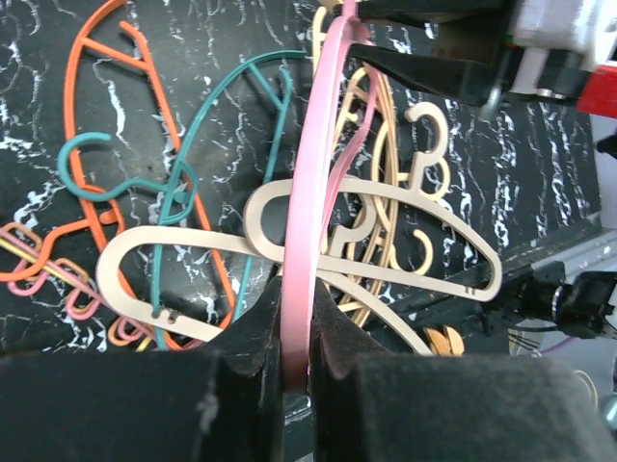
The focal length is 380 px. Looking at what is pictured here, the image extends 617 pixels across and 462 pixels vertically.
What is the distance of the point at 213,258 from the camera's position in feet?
1.295

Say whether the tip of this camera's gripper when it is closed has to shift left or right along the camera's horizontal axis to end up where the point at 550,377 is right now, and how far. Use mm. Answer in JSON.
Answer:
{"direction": "right", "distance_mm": 24}

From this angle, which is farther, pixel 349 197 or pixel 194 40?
pixel 349 197

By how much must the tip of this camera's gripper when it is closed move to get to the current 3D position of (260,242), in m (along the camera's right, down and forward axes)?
(-0.037, -0.011, 0.209)

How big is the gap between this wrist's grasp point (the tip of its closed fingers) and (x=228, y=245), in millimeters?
217

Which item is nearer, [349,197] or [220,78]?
[220,78]

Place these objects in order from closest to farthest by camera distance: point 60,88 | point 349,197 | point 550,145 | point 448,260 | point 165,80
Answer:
point 60,88 → point 165,80 → point 349,197 → point 448,260 → point 550,145

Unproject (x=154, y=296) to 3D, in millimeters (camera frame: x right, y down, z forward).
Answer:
(-127, 55, 327)

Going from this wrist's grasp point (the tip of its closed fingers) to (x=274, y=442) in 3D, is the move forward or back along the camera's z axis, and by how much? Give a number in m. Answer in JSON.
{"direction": "back", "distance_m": 0.076}

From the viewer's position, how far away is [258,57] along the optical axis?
1.311 feet

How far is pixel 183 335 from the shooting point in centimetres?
35.7

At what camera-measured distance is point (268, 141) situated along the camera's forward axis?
0.416 meters

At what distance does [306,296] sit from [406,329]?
432 mm

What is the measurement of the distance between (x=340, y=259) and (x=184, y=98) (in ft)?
0.761

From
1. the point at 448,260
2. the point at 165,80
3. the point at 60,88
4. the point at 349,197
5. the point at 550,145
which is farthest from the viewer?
the point at 550,145

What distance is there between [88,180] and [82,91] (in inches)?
3.16

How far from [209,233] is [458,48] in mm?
245

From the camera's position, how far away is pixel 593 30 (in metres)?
0.147

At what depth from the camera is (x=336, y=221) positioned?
0.454 metres

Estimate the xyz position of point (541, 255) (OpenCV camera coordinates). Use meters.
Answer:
(0.401, 0.037, 0.626)

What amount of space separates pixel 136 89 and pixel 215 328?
9.38 inches

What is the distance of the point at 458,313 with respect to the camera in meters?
0.550

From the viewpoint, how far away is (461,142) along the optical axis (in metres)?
0.537

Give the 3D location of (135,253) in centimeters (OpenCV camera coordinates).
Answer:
(-16.0, 1.9, 36.4)

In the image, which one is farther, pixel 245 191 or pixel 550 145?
pixel 550 145

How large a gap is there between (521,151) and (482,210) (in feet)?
0.416

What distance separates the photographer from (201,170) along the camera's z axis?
38.7 cm
